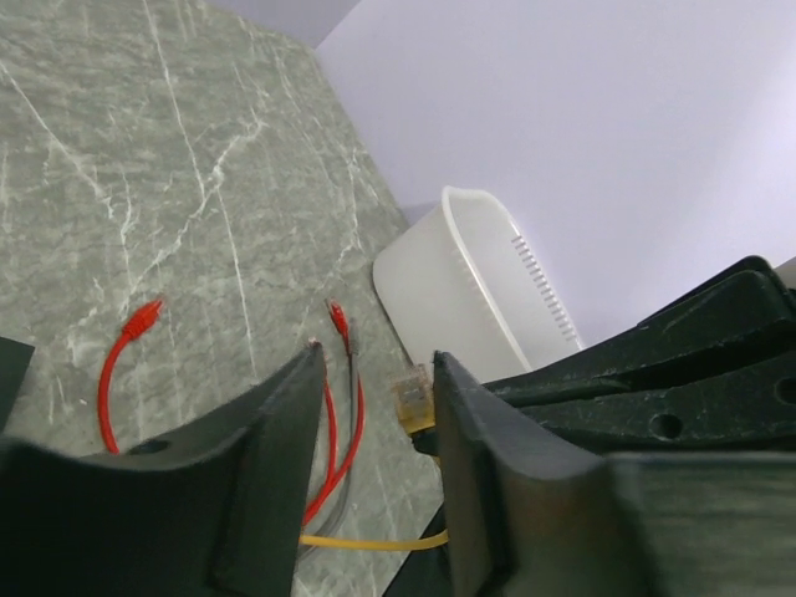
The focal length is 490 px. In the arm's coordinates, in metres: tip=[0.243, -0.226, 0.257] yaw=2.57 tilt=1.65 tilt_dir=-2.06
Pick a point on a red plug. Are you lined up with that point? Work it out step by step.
Red plug: pixel (147, 314)
Spot straight below the gripper: (53, 546)
Gap right in the image ≈ -0.018 m (as if seen from straight overhead; perspective puts the point's pixel right of the landing spot)
Gap up in the image ≈ 0.154 m
Image right, in the arm's axes = (cos(yaw), sin(yaw)) = (cos(2.57), sin(2.57)) = (-0.841, 0.541)
Image up, in the arm's axes = (-sin(yaw), cos(yaw)) = (-0.541, -0.841)
Move = gap right · image right + gap up · image up = -0.018 · (-0.841, 0.541) + 0.154 · (-0.541, -0.841) = (-0.068, -0.139) m
Goal = tip + move = (0.243, -0.226) + (-0.068, -0.139) = (0.175, -0.365) m
Distance to move = √((-0.068)² + (-0.139)²) = 0.155 m
Lined up (within 0.02 m)? 0.155 ≥ 0.02, so no
